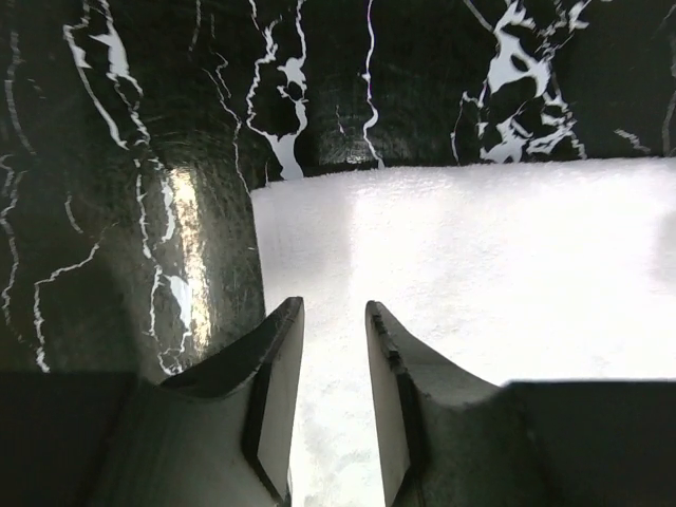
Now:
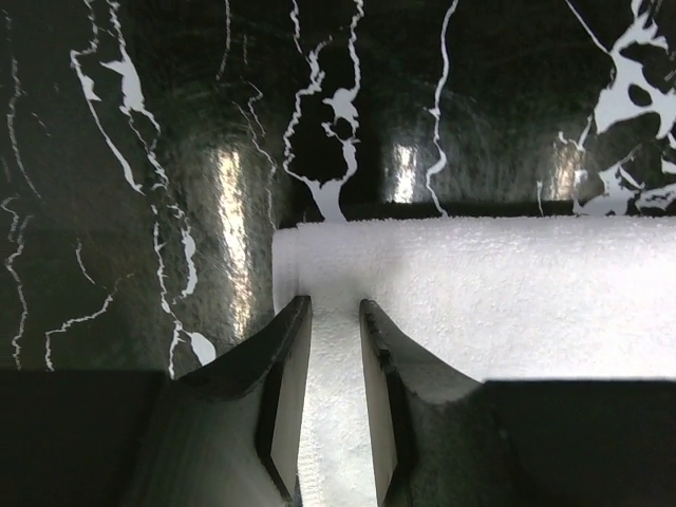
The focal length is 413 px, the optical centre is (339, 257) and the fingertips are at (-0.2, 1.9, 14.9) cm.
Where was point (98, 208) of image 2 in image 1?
[87, 163]
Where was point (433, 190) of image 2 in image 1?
[369, 141]
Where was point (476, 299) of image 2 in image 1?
[421, 239]
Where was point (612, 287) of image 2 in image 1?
[523, 223]
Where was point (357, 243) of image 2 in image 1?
[321, 197]
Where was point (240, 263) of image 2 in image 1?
[213, 209]
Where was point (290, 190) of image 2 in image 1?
[253, 143]
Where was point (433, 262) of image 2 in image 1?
[383, 208]
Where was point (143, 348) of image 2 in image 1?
[126, 293]
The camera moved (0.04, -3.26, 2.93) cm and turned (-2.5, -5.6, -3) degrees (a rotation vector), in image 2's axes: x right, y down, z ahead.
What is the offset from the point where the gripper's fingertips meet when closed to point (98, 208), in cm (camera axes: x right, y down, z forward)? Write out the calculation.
In image 1: (87, 163)
Lens distortion: small
Without the rotation = (87, 163) rotated by (2.5, 5.6, 3) degrees = (142, 138)
Shift in y = 138 - 208 = -70 px
Pixels from centre = 138 - 257 = -119 px
Depth = (focal length · move down - pixels from centre · move ahead) / shift = (413 · (-3.26) - (-119) · 2.93) / (-70) = (-1346.38 - (-348.67)) / (-70) = -997.71 / (-70) = 14.3 cm
Right of the camera = (x - centre x) · depth / focal length = (98 - 339) · 14.3 / 413 = -8.3 cm
Down from the camera = (y - centre y) · depth / focal length = (208 - 257) · 14.3 / 413 = -1.7 cm
Offset = (right, down, depth) - fingertips = (-8.3, -1.7, 14.3) - (-0.2, 1.9, 14.9) = (-8.1, -3.6, -0.6) cm
If I closed now, would that point be between the fingertips? no
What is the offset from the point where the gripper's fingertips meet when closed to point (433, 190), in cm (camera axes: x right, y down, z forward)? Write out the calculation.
In image 1: (369, 141)
Lens distortion: small
Without the rotation = (369, 141) rotated by (2.5, 5.6, 3) degrees = (417, 123)
Shift in y = 123 - 190 = -67 px
Pixels from centre = 123 - 257 = -134 px
Depth = (focal length · move down - pixels from centre · move ahead) / shift = (413 · (-3.26) - (-134) · 2.93) / (-67) = (-1346.38 - (-392.62)) / (-67) = -953.76 / (-67) = 14.2 cm
Right of the camera = (x - centre x) · depth / focal length = (433 - 339) · 14.2 / 413 = 3.2 cm
Down from the camera = (y - centre y) · depth / focal length = (190 - 257) · 14.2 / 413 = -2.3 cm
Offset = (right, down, depth) - fingertips = (3.2, -2.3, 14.2) - (-0.2, 1.9, 14.9) = (3.4, -4.2, -0.7) cm
If I closed now, would that point be between the fingertips? no
